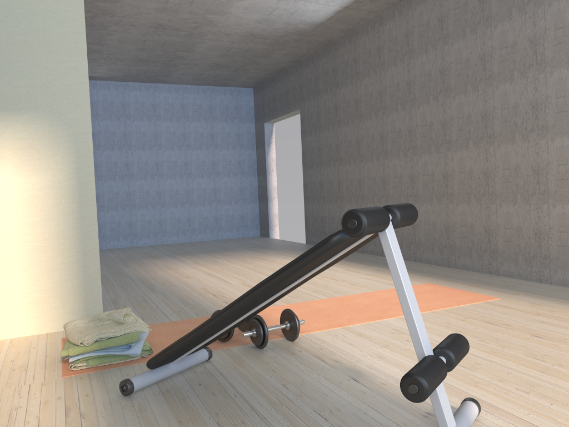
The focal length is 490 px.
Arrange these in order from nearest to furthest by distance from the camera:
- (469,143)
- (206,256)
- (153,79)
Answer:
(469,143) → (206,256) → (153,79)

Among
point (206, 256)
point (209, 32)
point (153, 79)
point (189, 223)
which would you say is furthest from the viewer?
point (189, 223)

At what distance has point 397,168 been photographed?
17.9 ft

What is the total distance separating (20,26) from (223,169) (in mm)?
6036

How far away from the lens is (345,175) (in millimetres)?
6433

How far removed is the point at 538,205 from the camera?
3.86 m

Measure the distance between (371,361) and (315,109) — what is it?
17.1 feet

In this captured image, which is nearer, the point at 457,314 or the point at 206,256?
the point at 457,314

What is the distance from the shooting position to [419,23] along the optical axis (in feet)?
16.4

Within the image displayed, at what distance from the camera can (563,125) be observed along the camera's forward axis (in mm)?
3638

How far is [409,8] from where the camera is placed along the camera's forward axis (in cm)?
510

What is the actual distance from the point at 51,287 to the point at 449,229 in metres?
3.50

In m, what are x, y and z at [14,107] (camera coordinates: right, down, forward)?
(-1.62, -0.64, 2.96)

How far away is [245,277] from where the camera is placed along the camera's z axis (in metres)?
4.79

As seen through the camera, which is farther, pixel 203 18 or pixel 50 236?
pixel 203 18

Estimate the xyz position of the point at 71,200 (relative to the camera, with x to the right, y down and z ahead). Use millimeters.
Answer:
(-1338, -79, 3102)

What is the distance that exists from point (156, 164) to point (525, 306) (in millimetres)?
6647

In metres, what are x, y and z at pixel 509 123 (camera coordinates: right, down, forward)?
(1.86, -0.74, 4.06)

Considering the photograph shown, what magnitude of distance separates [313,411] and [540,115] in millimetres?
3112

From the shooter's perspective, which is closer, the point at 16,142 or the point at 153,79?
the point at 16,142

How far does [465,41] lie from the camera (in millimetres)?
4439

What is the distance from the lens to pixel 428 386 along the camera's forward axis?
132cm

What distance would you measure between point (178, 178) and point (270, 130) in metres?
1.85
